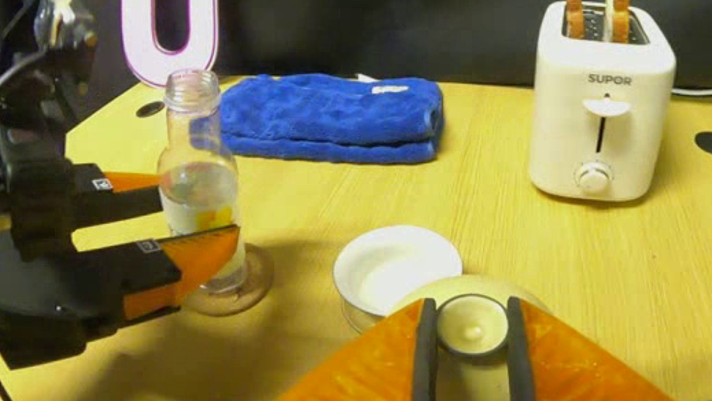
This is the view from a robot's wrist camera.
Of the two, the spot at pixel <183, 107> and the open teacup at <394, 269>, which one is farther back?
A) the spot at pixel <183, 107>
B) the open teacup at <394, 269>
B) the open teacup at <394, 269>
I'd like the distance from the camera to the toaster at <601, 118>.
A) 32cm
B) 57cm
A) 32cm
depth of the spot at pixel <354, 323>
A) 18cm
B) 33cm
B) 33cm
Guess how far the teacup lid at <472, 327> is from the lens.
A) 7cm
B) 1cm
C) 14cm
D) 3cm
C) 14cm
Estimate how far from the lens the spot at pixel <519, 236> is.
A) 38cm
B) 69cm
C) 126cm
D) 229cm
A) 38cm
Q: distance between the open teacup at <394, 269> and the toaster at <601, 118>?
A) 10cm
B) 15cm
C) 22cm
D) 7cm
C) 22cm
Judging from the image, how far is the teacup lid at <472, 327> from the spot at pixel <608, 187>?
A) 30cm
B) 51cm
A) 30cm
Measure how far the spot at pixel <183, 107> and the spot at pixel <519, 236> are from each other.
A) 14cm
B) 66cm
C) 30cm
D) 6cm
C) 30cm
